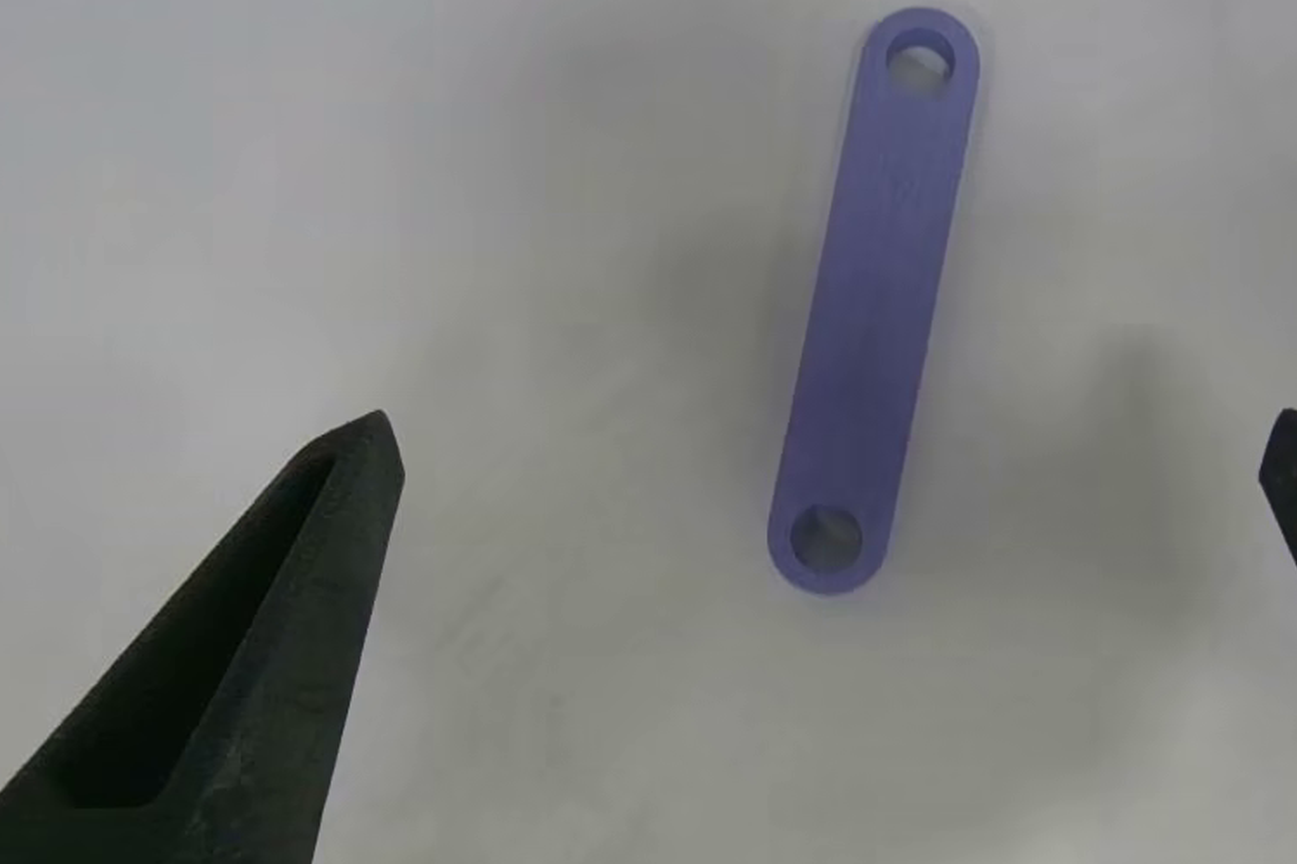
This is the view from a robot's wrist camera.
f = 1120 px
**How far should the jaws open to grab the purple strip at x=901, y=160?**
~0.02 meters

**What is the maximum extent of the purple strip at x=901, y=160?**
~0.09 meters

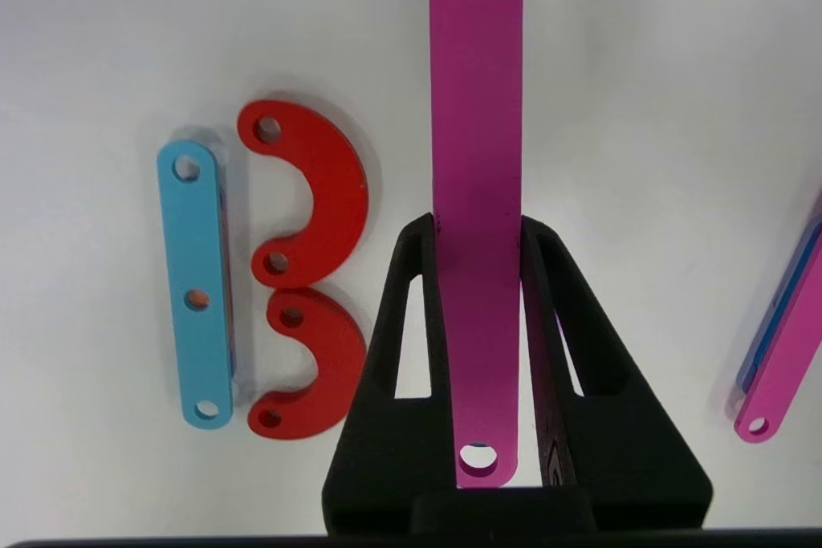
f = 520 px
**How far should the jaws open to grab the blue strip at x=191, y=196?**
~0.02 meters

